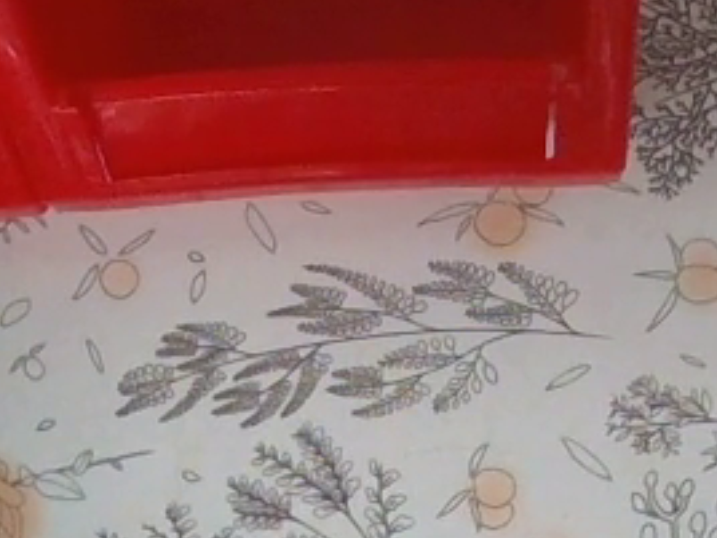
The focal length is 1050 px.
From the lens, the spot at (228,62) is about 9.9 in away.
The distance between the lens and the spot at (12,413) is 9.9 in.
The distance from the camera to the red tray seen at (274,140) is 8.3 in.
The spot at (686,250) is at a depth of 9.2 in.
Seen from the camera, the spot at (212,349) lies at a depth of 9.7 in.
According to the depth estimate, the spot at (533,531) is 9.1 in from the camera.
